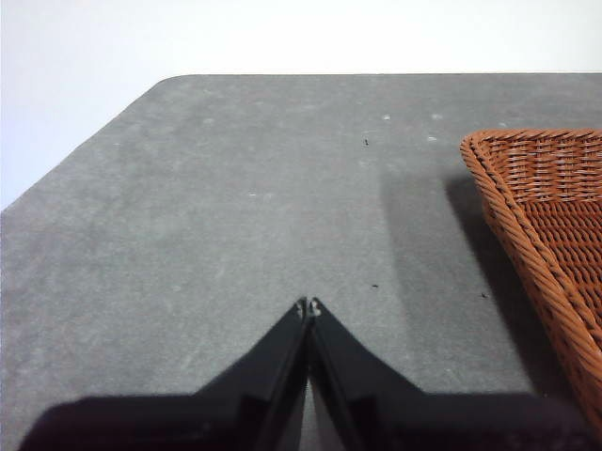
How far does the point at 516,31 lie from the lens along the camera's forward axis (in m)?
0.68

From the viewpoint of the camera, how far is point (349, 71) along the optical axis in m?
0.72

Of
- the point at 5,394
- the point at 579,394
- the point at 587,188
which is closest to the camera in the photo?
the point at 579,394

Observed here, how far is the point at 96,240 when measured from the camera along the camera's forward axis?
1.163 feet

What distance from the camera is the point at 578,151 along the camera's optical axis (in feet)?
1.19

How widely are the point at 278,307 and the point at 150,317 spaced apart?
85 mm

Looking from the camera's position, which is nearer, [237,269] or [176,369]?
[176,369]

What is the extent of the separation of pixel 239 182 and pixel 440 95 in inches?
14.37

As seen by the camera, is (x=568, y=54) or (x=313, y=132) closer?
(x=313, y=132)

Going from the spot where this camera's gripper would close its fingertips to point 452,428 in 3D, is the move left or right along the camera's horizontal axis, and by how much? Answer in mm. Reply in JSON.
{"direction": "right", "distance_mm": 17}

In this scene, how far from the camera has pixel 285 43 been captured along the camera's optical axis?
70.1 centimetres

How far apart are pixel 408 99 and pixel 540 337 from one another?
43.7 cm

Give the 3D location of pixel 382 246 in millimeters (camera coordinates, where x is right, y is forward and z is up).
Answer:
(59, 341, -16)

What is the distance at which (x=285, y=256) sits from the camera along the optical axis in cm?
33.3

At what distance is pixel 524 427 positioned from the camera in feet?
0.17

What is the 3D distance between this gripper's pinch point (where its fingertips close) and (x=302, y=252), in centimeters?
20.3

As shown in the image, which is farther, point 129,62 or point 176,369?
point 129,62

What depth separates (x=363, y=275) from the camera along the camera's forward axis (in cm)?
31.2

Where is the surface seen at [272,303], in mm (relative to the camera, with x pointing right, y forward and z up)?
(-24, 291, -53)

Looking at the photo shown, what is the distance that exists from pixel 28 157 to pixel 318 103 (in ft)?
1.93

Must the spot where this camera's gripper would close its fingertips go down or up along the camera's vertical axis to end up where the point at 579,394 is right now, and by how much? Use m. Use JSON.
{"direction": "down", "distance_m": 0.058}

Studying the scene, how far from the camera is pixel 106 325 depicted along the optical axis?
278mm

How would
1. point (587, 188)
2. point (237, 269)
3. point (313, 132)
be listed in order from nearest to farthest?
point (237, 269), point (587, 188), point (313, 132)

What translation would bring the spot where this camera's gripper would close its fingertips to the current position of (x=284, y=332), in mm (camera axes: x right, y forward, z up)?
(-6, -28, 1)

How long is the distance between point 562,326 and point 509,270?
0.12 meters

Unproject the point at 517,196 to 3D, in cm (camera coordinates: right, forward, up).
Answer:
(18.1, 37.1, 2.5)

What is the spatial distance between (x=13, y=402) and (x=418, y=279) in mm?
259
